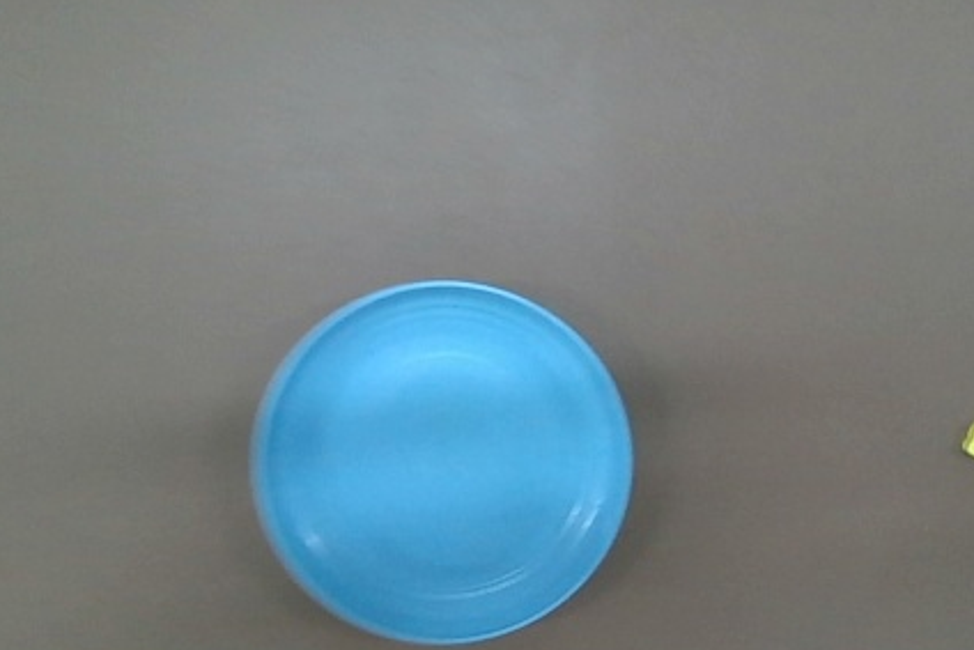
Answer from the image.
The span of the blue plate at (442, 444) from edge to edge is 0.200 m.
